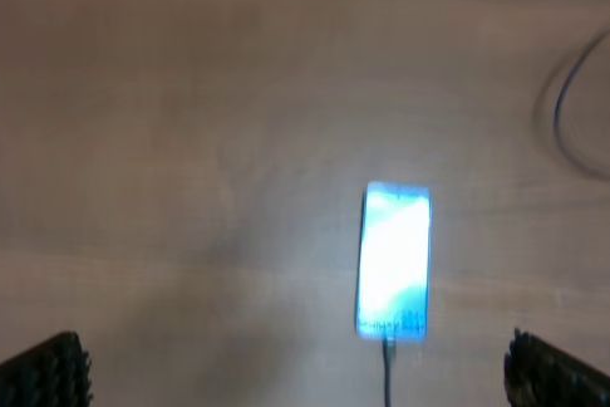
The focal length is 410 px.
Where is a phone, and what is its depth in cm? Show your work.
Position in the image: (397, 205)
Edges: (390, 340), (400, 184)
Span in the image = sqrt((400 - 390)^2 + (340 - 184)^2) = 156 px
Actual span ≈ 17.2 cm
Distance from the camera = focal length * actual span / span in the image = 410 * 17.2 / 156 = 45.2 cm
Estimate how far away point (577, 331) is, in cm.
44.5
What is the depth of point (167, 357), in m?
0.428
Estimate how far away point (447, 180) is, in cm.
47.4
